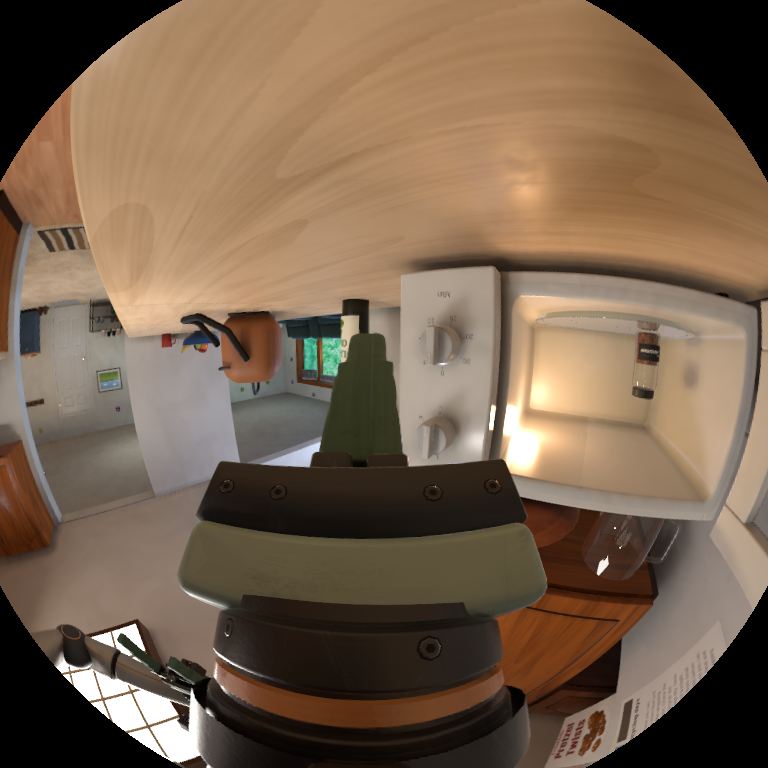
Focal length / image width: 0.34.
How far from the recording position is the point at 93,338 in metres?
2.623

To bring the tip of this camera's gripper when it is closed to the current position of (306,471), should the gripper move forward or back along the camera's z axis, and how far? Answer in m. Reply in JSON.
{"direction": "back", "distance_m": 0.104}

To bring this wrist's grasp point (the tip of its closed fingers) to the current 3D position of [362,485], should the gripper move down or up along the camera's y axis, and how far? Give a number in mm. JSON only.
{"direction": "down", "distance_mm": 49}

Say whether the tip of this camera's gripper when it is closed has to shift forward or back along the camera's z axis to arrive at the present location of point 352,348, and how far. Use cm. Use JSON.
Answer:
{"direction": "back", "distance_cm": 2.3}

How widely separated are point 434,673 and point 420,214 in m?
0.211

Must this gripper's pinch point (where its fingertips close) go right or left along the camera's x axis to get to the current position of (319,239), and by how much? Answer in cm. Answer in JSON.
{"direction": "left", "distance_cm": 4.8}

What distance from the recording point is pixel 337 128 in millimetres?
69

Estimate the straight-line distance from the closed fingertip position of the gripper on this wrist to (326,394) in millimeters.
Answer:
5785

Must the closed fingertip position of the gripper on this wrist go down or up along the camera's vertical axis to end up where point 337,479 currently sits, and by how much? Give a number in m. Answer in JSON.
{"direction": "down", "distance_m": 0.048}

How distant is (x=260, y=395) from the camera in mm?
6101

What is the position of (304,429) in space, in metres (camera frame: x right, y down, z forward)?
(-1.270, 0.727, 4.003)

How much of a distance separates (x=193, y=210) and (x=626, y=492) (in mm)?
468

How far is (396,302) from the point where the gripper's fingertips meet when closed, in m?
0.515

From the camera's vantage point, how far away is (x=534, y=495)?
25.3 centimetres

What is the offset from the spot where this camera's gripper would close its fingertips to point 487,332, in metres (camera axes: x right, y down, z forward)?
(0.111, -0.025, 0.072)

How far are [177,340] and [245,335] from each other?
4.564 feet

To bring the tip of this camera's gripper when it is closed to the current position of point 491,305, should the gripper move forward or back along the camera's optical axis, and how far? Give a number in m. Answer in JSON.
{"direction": "forward", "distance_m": 0.065}

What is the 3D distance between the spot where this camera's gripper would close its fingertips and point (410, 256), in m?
0.152

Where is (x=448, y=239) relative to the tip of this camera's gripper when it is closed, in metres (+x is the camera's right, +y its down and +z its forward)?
(0.067, -0.103, 0.036)

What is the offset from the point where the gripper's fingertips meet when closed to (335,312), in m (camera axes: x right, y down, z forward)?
(-0.164, -0.232, 0.740)
